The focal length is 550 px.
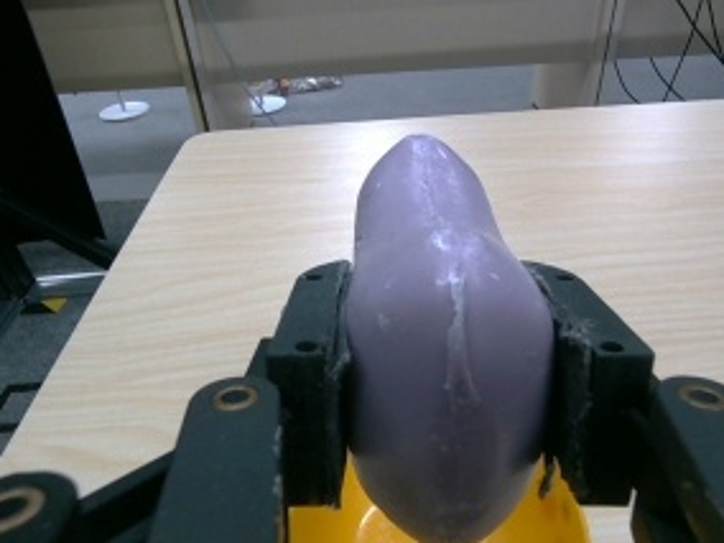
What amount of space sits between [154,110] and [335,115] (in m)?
0.776

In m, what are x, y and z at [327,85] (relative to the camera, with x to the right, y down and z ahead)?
(-0.158, -0.871, 2.582)

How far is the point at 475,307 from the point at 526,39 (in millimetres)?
1716

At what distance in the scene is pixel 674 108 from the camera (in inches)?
18.97

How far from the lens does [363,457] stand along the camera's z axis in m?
0.081

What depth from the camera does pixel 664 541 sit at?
0.063 meters

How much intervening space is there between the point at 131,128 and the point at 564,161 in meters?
2.196

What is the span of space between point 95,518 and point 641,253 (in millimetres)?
314

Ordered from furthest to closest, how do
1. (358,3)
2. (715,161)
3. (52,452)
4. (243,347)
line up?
(358,3), (715,161), (243,347), (52,452)

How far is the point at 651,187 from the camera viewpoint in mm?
368

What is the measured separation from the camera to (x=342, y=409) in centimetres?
8.0

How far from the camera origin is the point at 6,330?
1.315 meters

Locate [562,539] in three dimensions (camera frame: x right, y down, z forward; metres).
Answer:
(0.053, 0.071, 0.144)

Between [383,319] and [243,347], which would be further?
[243,347]

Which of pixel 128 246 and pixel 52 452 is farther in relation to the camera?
pixel 128 246

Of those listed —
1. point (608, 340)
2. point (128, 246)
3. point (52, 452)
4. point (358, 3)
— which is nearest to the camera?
point (608, 340)

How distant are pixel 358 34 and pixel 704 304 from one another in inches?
58.58

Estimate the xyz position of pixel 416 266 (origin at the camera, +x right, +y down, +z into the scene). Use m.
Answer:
(0.008, -0.001, 0.077)

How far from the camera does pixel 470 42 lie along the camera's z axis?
1.580 m

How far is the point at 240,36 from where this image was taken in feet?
5.256

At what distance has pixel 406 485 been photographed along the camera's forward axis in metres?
0.075

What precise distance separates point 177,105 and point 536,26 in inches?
60.13

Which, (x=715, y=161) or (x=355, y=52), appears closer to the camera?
(x=715, y=161)
